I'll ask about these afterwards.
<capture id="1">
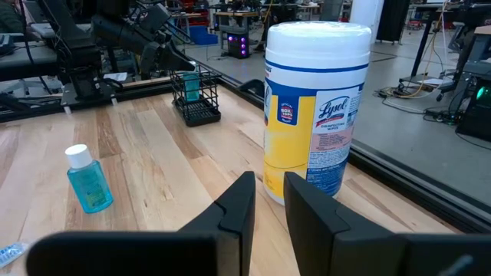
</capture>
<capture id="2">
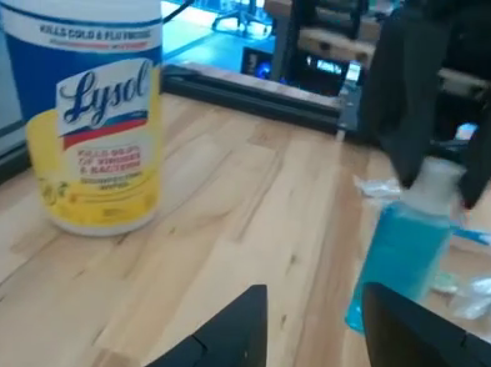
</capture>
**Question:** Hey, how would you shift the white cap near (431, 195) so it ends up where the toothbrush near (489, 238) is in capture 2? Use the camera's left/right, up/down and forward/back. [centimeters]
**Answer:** 15.1 centimetres to the right, 2.5 centimetres down, 24.5 centimetres forward

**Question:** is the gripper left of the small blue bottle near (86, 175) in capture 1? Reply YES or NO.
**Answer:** NO

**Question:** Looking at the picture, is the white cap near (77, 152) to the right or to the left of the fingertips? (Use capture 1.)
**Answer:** left

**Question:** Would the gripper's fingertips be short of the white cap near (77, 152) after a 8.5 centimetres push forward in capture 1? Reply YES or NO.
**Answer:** YES

